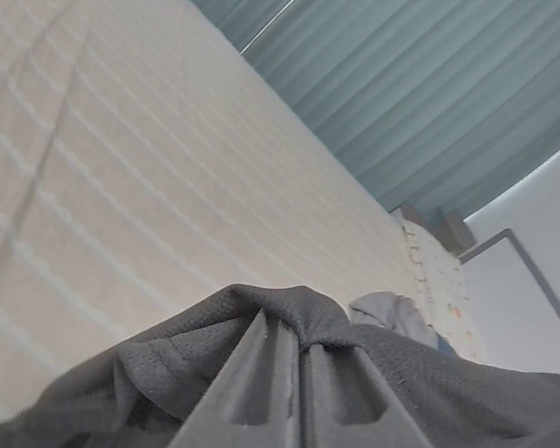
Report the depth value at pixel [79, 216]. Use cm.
38.8 cm
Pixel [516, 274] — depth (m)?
1.276 m
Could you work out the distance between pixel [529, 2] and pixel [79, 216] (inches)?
78.8 in
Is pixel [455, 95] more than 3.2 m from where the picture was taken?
no
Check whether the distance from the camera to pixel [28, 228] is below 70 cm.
yes
